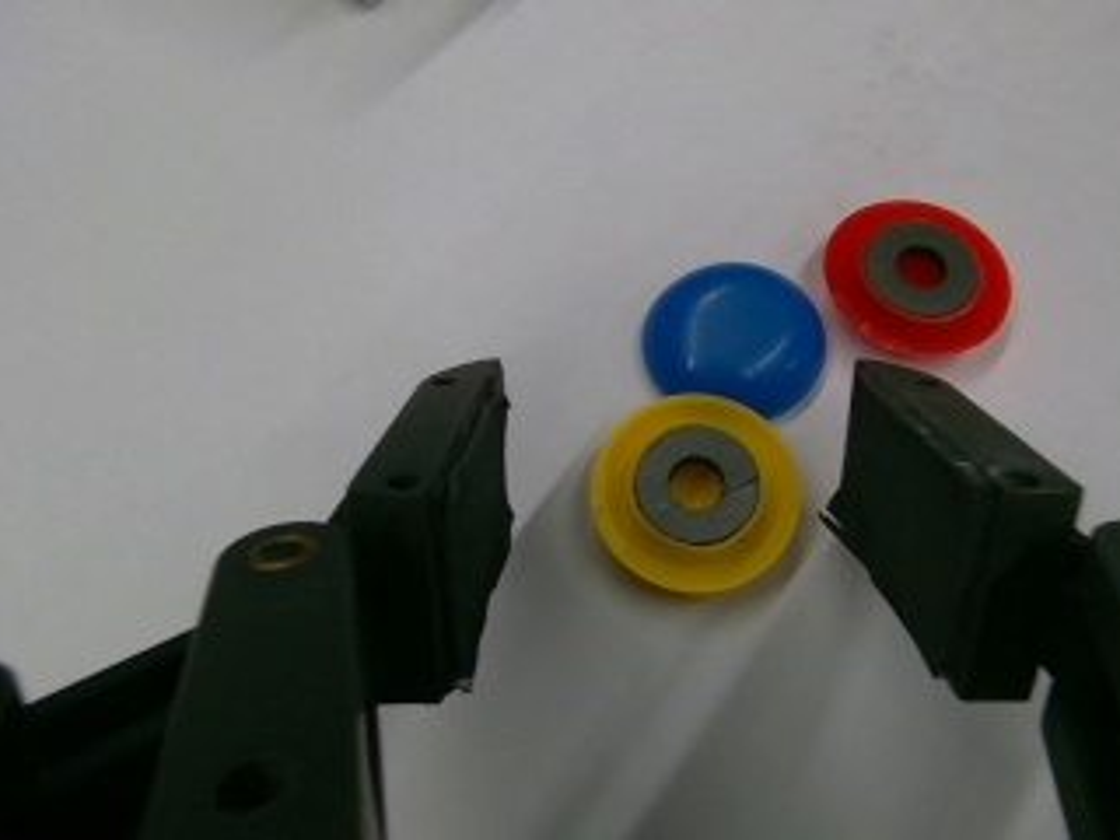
Query: Is the blue disc at (733, 330) under 6cm wide? Reply YES or NO.
Result: YES
Query: what's the camera-frame offset from the yellow disc at (701, 568) to the blue disc at (733, 330) (left/right, up/down, forward/back)? I need it in centimeters.
Result: Right: 0.6cm, then up: 3.4cm, then forward: 1.5cm
Query: As seen in the frame, should the red disc at (869, 264) be carried up or down to reach the yellow disc at (701, 568)?
Result: Down
Query: camera fixed. does the red disc at (869, 264) move left or right to get centred horizontally?
Result: Left
